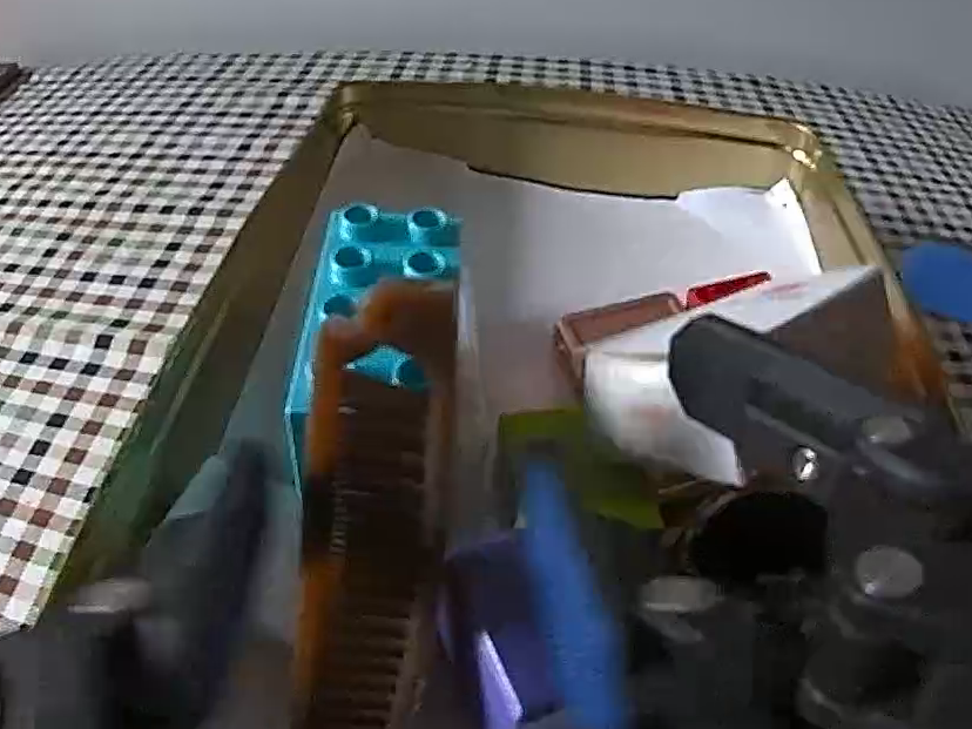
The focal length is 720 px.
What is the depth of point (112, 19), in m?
0.449
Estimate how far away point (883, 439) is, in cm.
7.2
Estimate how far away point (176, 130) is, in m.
0.358
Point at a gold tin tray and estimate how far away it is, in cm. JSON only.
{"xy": [593, 141], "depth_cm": 27.3}
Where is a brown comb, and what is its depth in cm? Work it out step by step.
Location: (378, 443)
Edges: (303, 516), (445, 523)
Size in the image = √((445 − 303)² + (523 − 516)²) = 142 px
Real size ≈ 2.3 cm
Distance = focal length × real size / size in the image = 720 × 2.3 / 142 = 11.7 cm
